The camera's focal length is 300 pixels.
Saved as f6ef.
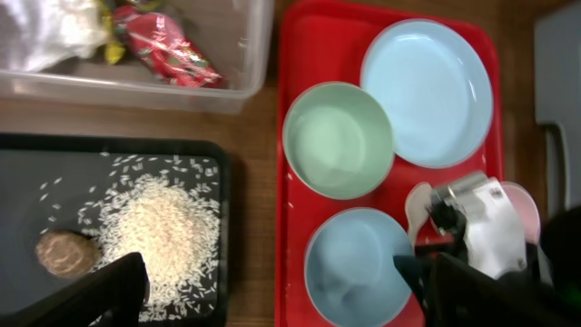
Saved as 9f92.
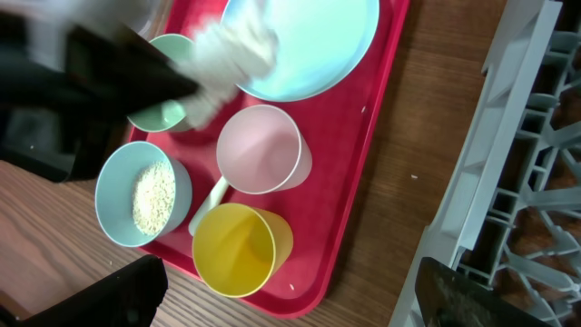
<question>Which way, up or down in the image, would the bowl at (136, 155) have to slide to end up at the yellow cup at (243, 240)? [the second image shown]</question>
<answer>Down.</answer>
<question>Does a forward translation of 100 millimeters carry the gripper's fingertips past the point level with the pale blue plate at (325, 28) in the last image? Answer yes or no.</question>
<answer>No.</answer>
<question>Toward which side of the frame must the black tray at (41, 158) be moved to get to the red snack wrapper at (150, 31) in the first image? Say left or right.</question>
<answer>Right.</answer>
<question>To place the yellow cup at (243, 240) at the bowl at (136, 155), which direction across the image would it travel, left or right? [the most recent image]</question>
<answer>Left.</answer>
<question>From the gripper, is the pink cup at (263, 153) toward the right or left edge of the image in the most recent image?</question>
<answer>Left.</answer>
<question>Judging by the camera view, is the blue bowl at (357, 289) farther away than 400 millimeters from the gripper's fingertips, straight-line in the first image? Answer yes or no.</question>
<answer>No.</answer>
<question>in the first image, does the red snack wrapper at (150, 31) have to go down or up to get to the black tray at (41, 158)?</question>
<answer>Down.</answer>
